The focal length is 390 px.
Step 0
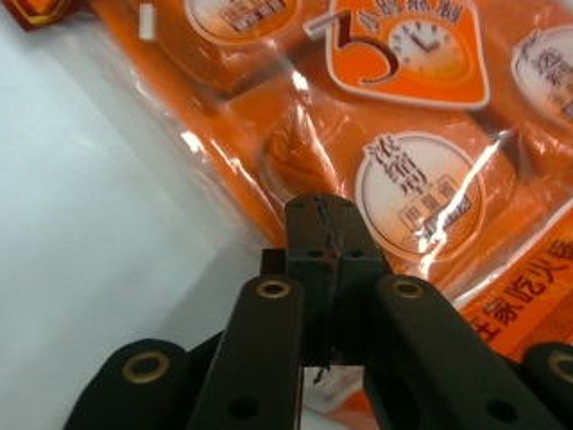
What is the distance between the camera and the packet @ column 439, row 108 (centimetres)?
Approx. 11.9 cm
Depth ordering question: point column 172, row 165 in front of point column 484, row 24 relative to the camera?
Yes
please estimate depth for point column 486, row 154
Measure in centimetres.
Approx. 11.9 cm
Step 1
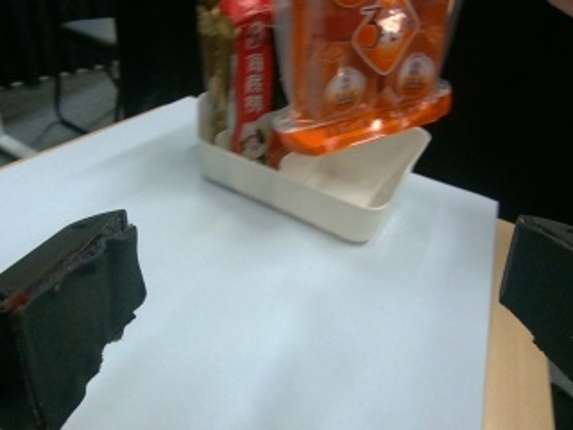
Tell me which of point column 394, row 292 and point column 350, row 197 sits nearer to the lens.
Point column 394, row 292
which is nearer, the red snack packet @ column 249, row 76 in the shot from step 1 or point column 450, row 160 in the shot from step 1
The red snack packet @ column 249, row 76 in the shot from step 1
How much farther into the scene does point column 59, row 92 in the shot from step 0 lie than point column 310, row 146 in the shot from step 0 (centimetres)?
Approx. 2.5 cm
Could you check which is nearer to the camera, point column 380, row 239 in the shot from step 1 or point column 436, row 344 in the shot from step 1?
Point column 436, row 344 in the shot from step 1
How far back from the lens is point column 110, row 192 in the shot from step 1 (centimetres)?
Approx. 40.5 cm
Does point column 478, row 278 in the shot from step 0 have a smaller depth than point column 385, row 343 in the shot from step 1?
Yes
